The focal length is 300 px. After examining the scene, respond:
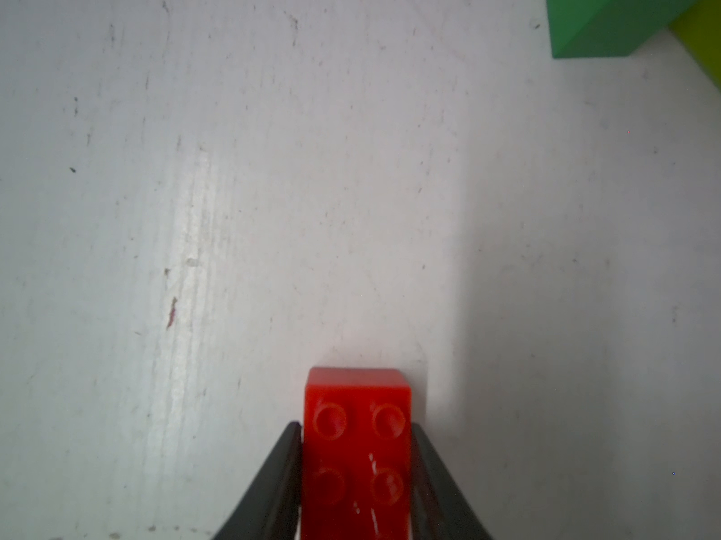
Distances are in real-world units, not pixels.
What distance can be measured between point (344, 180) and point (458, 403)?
0.286 feet

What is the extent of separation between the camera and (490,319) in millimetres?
116

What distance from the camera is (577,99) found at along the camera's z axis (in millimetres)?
124

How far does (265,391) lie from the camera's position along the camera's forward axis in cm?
10.6

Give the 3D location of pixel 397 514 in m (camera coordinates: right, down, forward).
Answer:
(0.010, 0.064, 0.085)

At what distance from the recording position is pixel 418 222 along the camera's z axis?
11.5 cm

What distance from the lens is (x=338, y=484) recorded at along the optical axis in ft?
0.275

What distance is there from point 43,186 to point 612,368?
8.54 inches

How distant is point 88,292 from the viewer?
0.101 m

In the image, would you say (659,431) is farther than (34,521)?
Yes

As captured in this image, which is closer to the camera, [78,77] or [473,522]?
[473,522]

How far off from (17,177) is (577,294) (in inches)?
8.17

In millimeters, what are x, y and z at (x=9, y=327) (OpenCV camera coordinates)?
(-120, 18, 98)

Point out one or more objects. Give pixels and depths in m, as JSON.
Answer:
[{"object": "red lego brick", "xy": [355, 448], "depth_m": 0.086}]

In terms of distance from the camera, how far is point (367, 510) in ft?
0.279

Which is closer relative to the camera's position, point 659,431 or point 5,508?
point 5,508

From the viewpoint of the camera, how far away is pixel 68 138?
103 mm

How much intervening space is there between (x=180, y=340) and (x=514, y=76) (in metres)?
0.157
